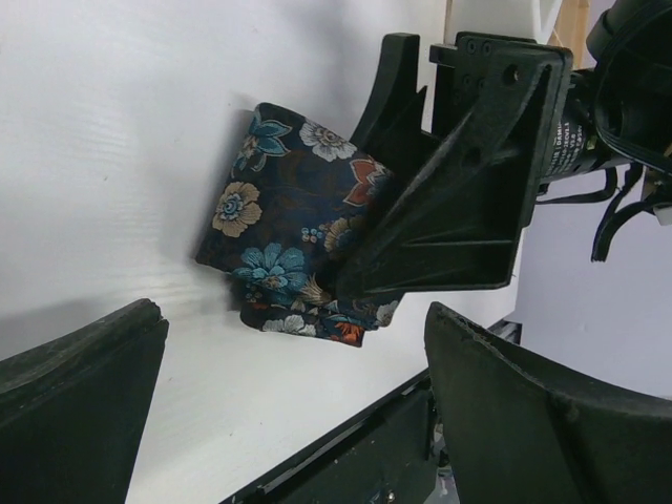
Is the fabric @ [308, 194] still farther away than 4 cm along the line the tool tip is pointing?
Yes.
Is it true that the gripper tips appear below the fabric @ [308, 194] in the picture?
Yes.
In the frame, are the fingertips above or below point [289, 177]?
Below.
